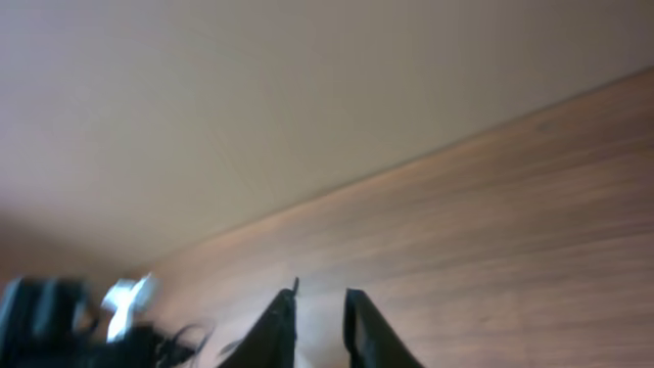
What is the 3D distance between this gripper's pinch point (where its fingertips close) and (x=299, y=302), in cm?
55.1

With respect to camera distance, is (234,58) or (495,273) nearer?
(495,273)

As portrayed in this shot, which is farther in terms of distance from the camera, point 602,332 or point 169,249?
point 169,249

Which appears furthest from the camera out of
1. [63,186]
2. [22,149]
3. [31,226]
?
[31,226]

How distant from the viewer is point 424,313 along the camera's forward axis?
1.560 ft

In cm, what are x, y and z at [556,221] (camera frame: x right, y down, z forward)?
(31.8, 5.2, 44.8)

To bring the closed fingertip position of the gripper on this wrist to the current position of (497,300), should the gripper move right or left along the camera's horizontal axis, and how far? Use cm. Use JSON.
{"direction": "right", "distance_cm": 22.9}

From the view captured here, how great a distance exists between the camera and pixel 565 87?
529 millimetres

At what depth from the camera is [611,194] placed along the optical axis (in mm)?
429

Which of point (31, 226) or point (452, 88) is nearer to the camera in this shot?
point (452, 88)

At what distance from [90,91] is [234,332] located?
0.518 m

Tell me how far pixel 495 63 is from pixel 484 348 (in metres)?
0.405

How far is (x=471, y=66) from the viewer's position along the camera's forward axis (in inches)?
20.11

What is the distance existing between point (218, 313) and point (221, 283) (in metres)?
0.073

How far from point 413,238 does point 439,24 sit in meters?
0.332

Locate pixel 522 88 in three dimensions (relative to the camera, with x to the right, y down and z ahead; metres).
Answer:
(0.324, -0.154, 0.534)

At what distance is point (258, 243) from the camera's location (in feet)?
2.570

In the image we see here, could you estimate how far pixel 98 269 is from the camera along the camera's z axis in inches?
40.48

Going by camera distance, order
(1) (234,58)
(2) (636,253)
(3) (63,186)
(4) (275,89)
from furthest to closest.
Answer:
(3) (63,186), (4) (275,89), (1) (234,58), (2) (636,253)

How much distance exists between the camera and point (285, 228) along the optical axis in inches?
29.74

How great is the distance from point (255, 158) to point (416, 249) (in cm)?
35.7

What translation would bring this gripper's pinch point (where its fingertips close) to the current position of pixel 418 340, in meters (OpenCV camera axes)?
(0.132, 0.184, 0.364)

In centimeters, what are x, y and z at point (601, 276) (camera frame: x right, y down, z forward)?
(32.8, 11.0, 38.6)

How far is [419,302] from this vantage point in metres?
0.489

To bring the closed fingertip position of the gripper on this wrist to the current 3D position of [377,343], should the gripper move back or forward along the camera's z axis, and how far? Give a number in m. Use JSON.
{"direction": "back", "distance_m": 0.032}

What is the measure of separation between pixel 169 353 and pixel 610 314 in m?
0.533

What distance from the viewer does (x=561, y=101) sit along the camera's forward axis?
21.59 inches
